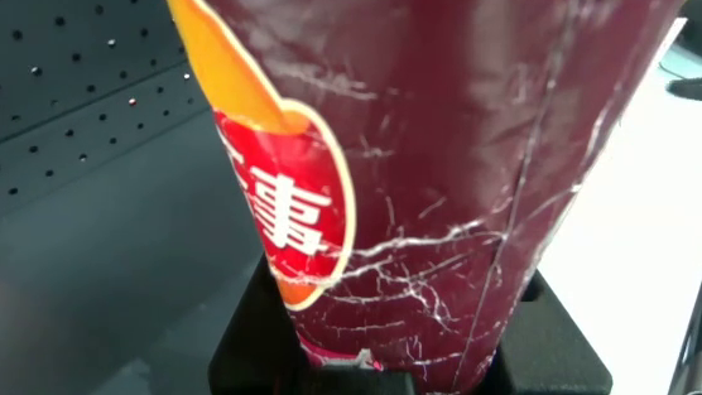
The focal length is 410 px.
Between the spot at pixel (66, 0) and the spot at pixel (144, 76), which is at greater depth?
Answer: the spot at pixel (144, 76)
What depth would a depth sensor at the camera report for the spot at pixel (174, 213)?
Answer: 12.6 in
What's the z-distance of the spot at pixel (187, 306) from the camera?
Answer: 11.0 in
For the log: distance between the spot at pixel (66, 0) and the spot at pixel (70, 19)?
Answer: 0.5 in
Where along the depth axis is the spot at pixel (190, 254), counting from the camera?
Answer: 11.9 in
